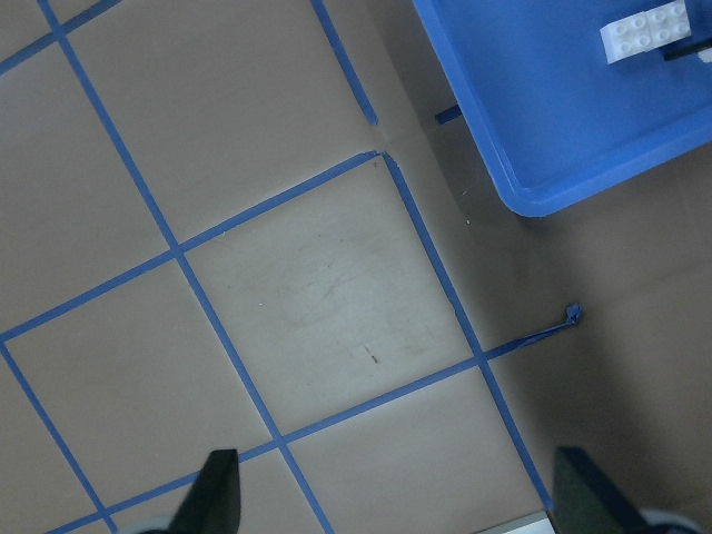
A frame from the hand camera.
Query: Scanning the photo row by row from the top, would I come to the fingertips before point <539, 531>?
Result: Yes.
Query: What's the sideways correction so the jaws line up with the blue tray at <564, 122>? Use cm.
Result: Right 18.2 cm.
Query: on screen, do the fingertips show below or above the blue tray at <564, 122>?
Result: Below.
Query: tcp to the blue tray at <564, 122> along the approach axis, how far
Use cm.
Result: 34.4 cm.
